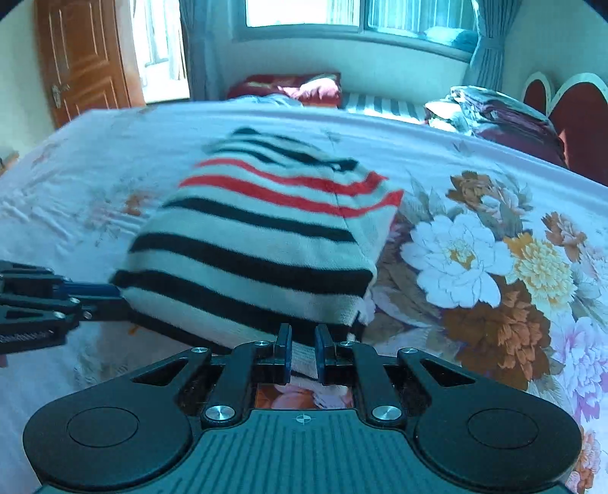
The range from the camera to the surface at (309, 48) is 58.2 in.
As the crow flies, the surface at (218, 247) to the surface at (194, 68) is 79.8 in.
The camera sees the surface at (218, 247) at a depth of 8.1 in.
